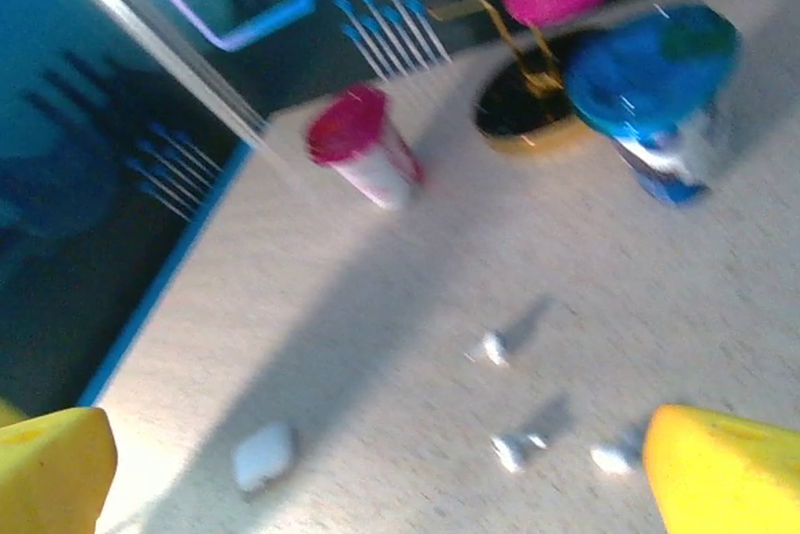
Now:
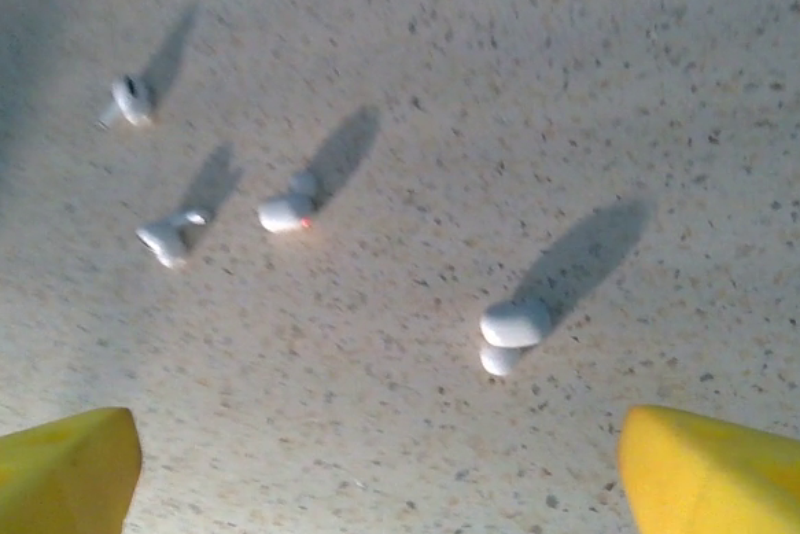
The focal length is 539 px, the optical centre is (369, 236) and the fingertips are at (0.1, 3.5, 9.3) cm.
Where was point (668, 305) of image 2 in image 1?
out of view
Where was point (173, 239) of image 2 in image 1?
[516, 452]
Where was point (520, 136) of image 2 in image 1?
out of view
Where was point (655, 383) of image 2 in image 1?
out of view
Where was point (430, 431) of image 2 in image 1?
out of view
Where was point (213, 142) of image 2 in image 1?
[554, 389]
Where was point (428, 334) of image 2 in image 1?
out of view
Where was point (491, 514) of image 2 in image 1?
out of view
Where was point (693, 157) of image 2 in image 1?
out of view
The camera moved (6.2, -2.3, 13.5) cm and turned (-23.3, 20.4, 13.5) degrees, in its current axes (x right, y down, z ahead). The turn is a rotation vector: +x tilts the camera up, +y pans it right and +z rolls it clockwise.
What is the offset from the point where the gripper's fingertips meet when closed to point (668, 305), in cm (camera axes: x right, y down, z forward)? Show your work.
Match in image 1: out of view, so can't triangulate
Depth by eye ≈ 16.1 cm
Right of the camera = (x - centre x) × depth / focal length = (668 - 369) × 16.1 / 539 = 8.9 cm
Down from the camera = (y - centre y) × depth / focal length = (305 - 236) × 16.1 / 539 = 2.1 cm
Offset = (right, down, depth) - fingertips = (8.9, 2.1, 16.1) - (0.1, 3.5, 9.3) = (8.8, -1.4, 6.8) cm
Between the fingers? no
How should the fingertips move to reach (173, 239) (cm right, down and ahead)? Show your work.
Match in image 1: (516, 452)
Lens distortion: small
With the camera's turn undone = (516, 452) rotated by (23.3, -20.4, -13.5) degrees = (334, 204)
Shift in x = 334 - 173 = 161 px
Pixels from centre = 334 - 369 = -35 px
Depth = (focal length × move right - pixels from centre × move ahead) / shift = (539 × 6.2 - (-35) × 13.5) / 161 = (3341.8 - (-472.5)) / 161 = 3814.3 / 161 = 23.7 cm
Right of the camera = (x - centre x) × depth / focal length = (173 - 369) × 23.7 / 539 = -8.6 cm
Down from the camera = (y - centre y) × depth / focal length = (239 - 236) × 23.7 / 539 = 0.1 cm
Offset = (right, down, depth) - fingertips = (-8.6, 0.1, 23.7) - (0.1, 3.5, 9.3) = (-8.7, -3.4, 14.4) cm
Between the fingers? no
